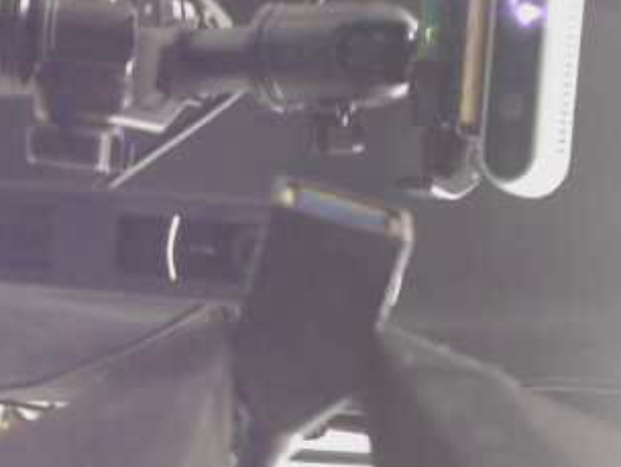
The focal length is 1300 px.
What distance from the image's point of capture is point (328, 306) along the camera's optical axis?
0.508 feet

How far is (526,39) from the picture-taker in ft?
1.434

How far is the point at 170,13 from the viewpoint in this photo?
51.6 cm

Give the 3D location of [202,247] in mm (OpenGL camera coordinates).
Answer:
(-37, -5, -438)

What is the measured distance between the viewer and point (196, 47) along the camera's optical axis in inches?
19.78

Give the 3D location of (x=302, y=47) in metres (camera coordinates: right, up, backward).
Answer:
(-0.003, 0.069, -0.486)

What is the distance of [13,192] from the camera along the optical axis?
0.431m

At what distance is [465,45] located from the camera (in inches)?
17.33

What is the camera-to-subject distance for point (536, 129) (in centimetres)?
43.7

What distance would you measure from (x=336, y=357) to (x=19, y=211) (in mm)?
295

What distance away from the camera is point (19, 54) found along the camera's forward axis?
478 millimetres

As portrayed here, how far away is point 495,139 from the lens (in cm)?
44.2

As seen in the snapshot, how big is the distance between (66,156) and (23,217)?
6.8 cm

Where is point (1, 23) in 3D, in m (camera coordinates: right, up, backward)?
(-0.115, 0.078, -0.477)
